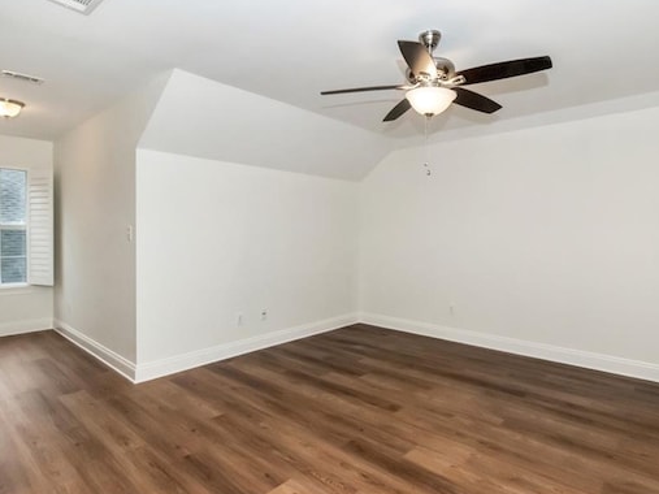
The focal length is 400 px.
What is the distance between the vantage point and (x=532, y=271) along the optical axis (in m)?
4.17

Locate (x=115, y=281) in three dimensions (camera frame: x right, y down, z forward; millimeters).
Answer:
(-2059, 330, 4012)

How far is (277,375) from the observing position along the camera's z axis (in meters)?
3.75

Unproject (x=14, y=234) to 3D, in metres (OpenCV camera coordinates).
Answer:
(-4.03, -0.16, 5.42)

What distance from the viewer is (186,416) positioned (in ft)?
9.65

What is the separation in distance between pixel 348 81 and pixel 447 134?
6.31 ft

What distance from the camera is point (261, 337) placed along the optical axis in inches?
182

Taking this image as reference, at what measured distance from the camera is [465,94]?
255 cm

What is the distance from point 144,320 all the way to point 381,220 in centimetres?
323

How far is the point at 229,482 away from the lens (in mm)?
2167

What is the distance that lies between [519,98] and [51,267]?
18.7 ft

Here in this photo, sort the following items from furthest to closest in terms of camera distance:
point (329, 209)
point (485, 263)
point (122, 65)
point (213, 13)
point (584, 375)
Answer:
point (329, 209) → point (485, 263) → point (584, 375) → point (122, 65) → point (213, 13)

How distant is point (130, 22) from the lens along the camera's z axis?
2379 mm

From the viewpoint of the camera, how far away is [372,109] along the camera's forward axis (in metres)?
3.94

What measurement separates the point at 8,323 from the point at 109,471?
13.6ft

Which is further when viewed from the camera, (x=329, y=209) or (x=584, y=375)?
(x=329, y=209)

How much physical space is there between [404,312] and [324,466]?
10.6ft

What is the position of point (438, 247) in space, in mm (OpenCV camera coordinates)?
(1383, 6, 4959)

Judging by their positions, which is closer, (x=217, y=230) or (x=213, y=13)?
(x=213, y=13)

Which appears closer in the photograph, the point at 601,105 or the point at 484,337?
the point at 601,105

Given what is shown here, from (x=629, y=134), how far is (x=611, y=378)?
88.3 inches

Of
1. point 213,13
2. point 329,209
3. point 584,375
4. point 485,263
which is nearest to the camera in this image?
point 213,13

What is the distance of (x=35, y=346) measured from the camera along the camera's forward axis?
4.81 meters
